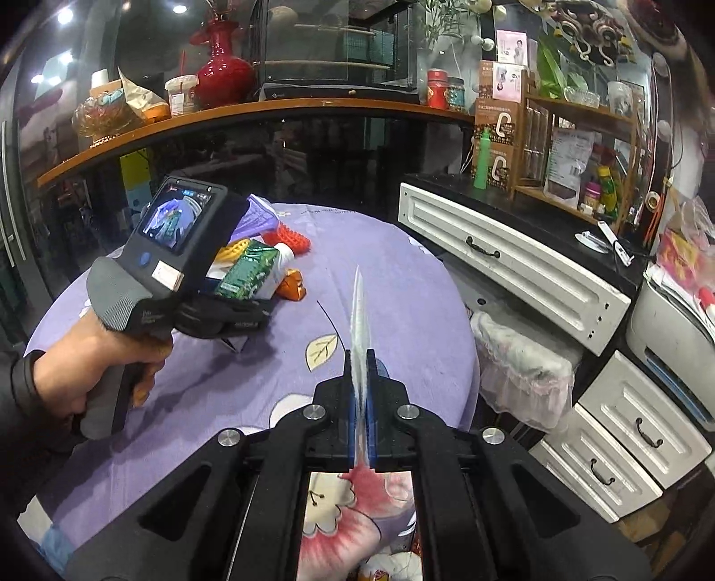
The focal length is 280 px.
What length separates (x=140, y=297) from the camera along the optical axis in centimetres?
11.6

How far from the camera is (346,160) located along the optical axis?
1.538 m

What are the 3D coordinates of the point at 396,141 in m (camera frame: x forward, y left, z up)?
(1.329, -0.204, 0.800)

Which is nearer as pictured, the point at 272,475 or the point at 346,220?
the point at 272,475

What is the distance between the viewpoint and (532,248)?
1.697 feet

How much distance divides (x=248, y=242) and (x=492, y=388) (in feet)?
2.291

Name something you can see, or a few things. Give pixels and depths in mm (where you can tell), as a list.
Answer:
- white face mask [360,313]
- white bag [523,362]: 562 mm
- carton [250,273]: 266 mm

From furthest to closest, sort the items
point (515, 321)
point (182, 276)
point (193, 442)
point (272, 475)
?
point (515, 321) → point (193, 442) → point (182, 276) → point (272, 475)

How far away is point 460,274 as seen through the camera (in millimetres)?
913

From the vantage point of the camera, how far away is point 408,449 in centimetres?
6.6

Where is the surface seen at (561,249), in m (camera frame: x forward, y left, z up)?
(0.461, -0.430, 0.082)

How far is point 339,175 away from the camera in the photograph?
1.584 m

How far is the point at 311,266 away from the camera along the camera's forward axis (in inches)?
15.85

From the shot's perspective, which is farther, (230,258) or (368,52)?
(368,52)

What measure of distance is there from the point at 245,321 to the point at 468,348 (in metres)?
0.217

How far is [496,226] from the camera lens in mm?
593

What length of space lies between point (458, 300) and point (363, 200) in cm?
142.3

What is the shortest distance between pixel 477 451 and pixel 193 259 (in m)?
0.170
